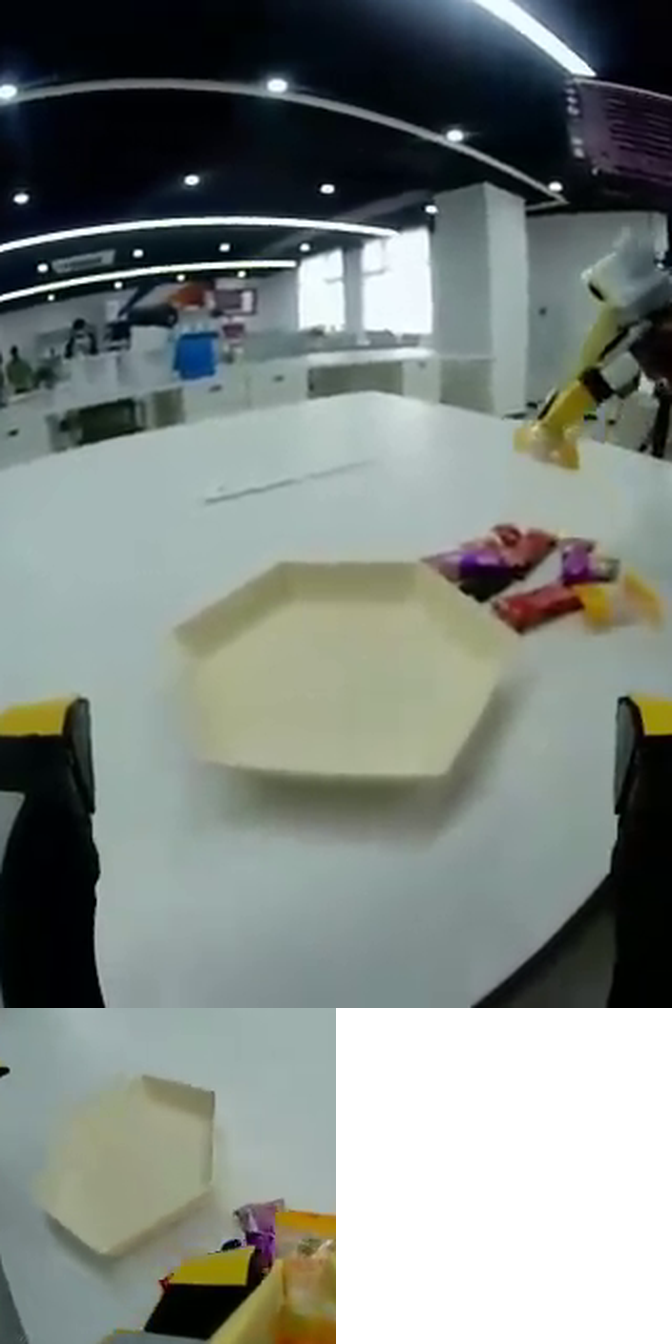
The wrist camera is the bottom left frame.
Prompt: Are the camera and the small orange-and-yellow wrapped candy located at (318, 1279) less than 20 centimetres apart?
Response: Yes

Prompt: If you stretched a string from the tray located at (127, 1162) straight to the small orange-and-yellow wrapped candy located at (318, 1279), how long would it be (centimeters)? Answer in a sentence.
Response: The straight-line distance between the tray located at (127, 1162) and the small orange-and-yellow wrapped candy located at (318, 1279) is 28.9 centimetres.

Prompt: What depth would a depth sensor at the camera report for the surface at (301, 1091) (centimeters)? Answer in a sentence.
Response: Judging by eye, the surface at (301, 1091) is 35.7 centimetres from the camera.

